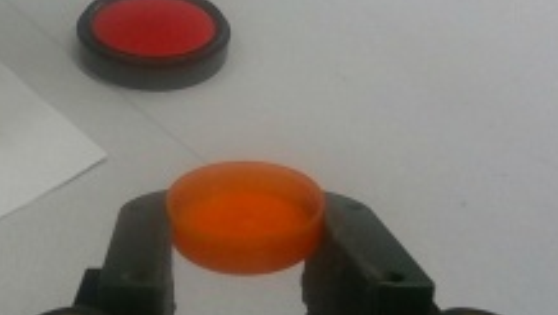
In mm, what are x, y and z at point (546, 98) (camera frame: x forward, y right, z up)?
(275, 118, 25)

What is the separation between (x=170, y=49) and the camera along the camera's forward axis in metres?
0.238

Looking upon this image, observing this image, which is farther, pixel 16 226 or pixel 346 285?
pixel 16 226

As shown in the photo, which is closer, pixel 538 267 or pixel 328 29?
pixel 538 267

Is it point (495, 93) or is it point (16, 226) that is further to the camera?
point (495, 93)

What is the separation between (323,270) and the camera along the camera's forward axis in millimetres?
91

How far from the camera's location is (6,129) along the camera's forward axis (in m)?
0.204

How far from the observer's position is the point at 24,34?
0.252 metres

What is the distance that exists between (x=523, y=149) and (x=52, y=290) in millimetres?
192

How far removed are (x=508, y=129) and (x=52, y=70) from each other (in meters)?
0.196

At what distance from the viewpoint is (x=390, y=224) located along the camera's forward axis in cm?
20.0

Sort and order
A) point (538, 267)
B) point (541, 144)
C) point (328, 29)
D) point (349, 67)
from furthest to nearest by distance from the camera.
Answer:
1. point (328, 29)
2. point (349, 67)
3. point (541, 144)
4. point (538, 267)

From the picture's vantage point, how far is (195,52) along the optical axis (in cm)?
23.9

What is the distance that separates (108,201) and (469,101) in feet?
0.546

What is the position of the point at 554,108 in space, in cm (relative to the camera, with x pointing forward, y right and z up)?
(27.0, 11.9, 2.0)

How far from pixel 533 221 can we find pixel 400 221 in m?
0.049

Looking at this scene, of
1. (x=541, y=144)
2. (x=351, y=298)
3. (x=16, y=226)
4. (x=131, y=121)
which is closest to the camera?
(x=351, y=298)

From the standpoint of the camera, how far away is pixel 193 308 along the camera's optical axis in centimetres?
16.1

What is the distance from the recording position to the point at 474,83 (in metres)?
0.276

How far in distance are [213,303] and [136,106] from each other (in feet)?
0.323

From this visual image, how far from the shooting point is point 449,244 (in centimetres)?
19.8

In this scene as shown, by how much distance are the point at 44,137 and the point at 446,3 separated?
0.764ft

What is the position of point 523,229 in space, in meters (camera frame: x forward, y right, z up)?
(0.210, 0.085, -0.026)
